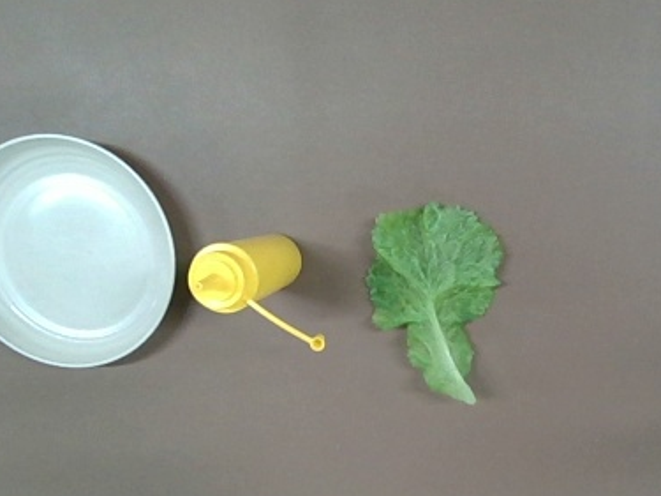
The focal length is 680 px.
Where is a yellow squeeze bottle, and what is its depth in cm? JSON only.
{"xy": [238, 272], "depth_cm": 45.3}
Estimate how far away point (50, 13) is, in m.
0.559
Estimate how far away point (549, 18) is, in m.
0.543
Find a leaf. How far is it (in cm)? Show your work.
Location: (434, 272)
Edge pixels: (413, 364), (446, 207)
Size in pixels = √((446 − 413)² + (364 − 207)²) = 160 px
Real size ≈ 13.7 cm
Distance = focal length × real size ÷ size in pixels = 680 × 13.7 ÷ 160 = 58.2 cm
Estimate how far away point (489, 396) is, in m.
0.619
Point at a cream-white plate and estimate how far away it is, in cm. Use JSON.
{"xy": [59, 232], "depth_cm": 59.6}
